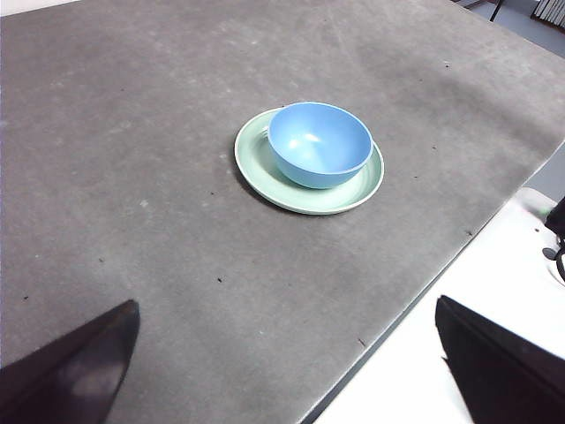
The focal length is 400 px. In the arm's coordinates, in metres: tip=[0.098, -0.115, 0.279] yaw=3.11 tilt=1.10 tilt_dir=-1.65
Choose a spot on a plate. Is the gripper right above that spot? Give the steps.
Plate: at (257, 167)
Where the gripper would land: below the image
Error right in the image ≈ -0.019 m
Error up in the image ≈ 0.335 m
Image right, in the arm's axes = (cos(yaw), sin(yaw)) = (cos(3.11), sin(3.11)) = (-1.000, 0.032)
Image up, in the arm's axes = (-sin(yaw), cos(yaw)) = (-0.032, -1.000)
Move = error right * image right + error up * image up = -0.019 * (-1.000, 0.032) + 0.335 * (-0.032, -1.000) = (0.008, -0.336) m
New position = tip + move = (0.098, -0.115) + (0.008, -0.336) = (0.106, -0.451) m
Length of the move = sqrt(0.008^2 + (-0.336)^2) = 0.336 m
Lined up (within 0.02 m)? 0.336 >= 0.02, so no
